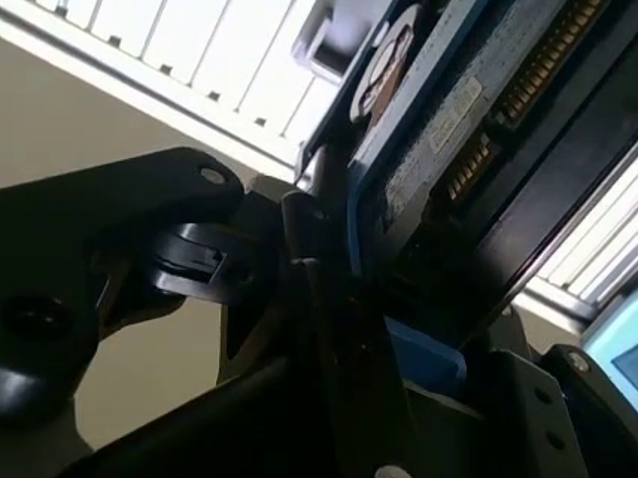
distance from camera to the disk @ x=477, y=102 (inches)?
Around 4.2 in

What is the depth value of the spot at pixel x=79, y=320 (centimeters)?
Around 7.3 cm

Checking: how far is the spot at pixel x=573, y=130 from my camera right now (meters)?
Around 0.093 m

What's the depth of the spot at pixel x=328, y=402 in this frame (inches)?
Around 2.9 in

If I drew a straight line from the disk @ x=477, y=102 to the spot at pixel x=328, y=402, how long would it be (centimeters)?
Around 6.3 cm

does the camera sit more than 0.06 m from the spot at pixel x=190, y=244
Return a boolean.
True

